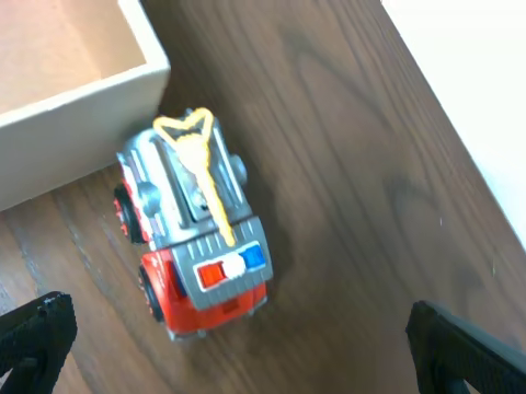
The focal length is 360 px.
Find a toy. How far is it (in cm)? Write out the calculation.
Position in the image: (183, 209)
Edges: (159, 118), (222, 323)
Apparent span = √((222 − 159)² + (323 − 118)²) = 214 px
Actual span ≈ 9.4 cm
Depth = focal length × actual span / apparent span = 360 × 9.4 / 214 = 15.8 cm
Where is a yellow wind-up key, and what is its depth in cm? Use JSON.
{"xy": [191, 143], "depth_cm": 14.3}
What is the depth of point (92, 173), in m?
0.200
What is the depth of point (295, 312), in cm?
22.7
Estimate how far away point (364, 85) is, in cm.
27.7
